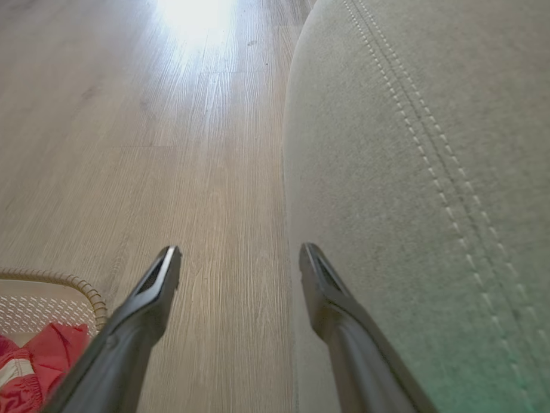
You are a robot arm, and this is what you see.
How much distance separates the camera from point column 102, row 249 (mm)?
449
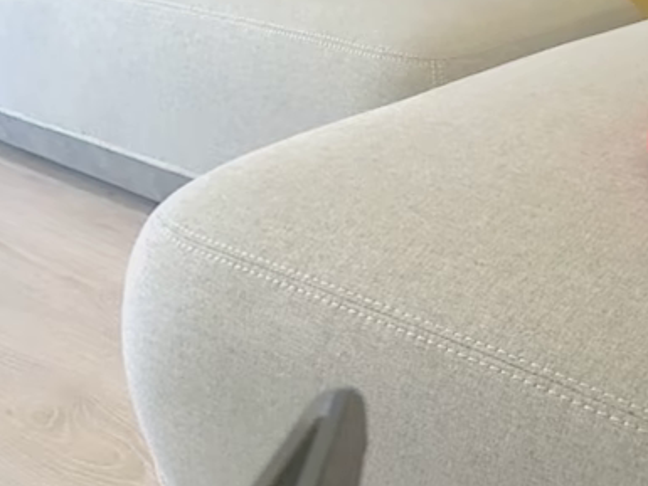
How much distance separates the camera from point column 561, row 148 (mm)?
525
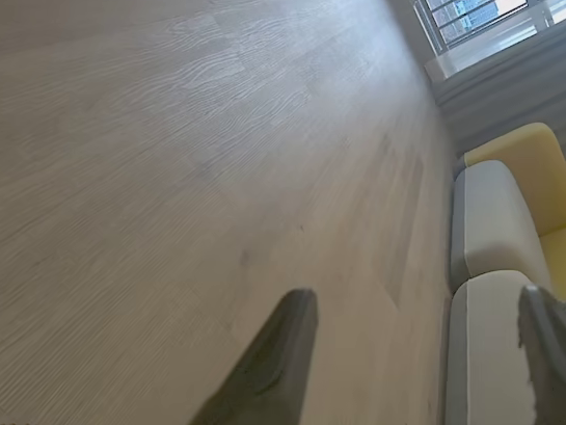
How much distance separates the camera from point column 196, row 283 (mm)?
850
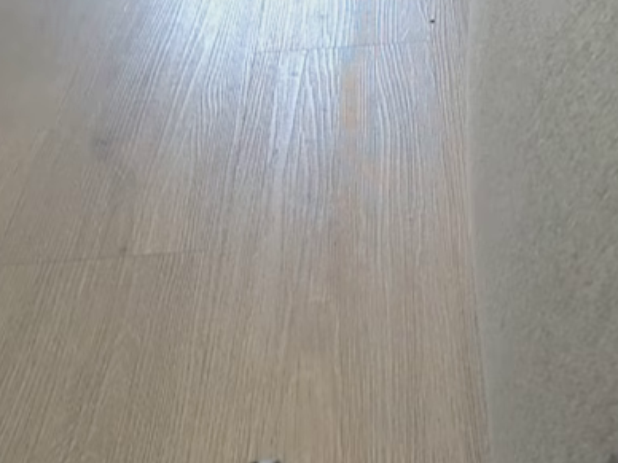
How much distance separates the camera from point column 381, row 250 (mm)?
591
